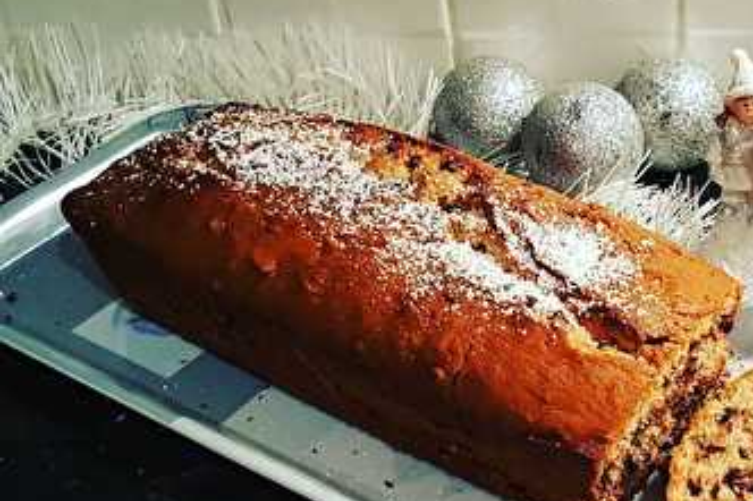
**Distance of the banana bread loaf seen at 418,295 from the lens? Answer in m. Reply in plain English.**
The distance from the camera to the banana bread loaf seen at 418,295 is 0.744 m.

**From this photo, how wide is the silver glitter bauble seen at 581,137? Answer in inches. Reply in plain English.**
For the silver glitter bauble seen at 581,137, the width is 2.1 in.

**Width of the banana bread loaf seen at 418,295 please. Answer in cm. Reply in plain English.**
The true width of the banana bread loaf seen at 418,295 is 11.2 cm.

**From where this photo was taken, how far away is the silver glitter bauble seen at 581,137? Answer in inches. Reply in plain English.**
The silver glitter bauble seen at 581,137 lies at roughly 33.9 in from the camera.

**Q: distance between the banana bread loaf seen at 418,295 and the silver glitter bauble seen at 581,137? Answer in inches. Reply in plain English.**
In the real scene, the banana bread loaf seen at 418,295 and the silver glitter bauble seen at 581,137 are separated by 5.9 in, point to point.

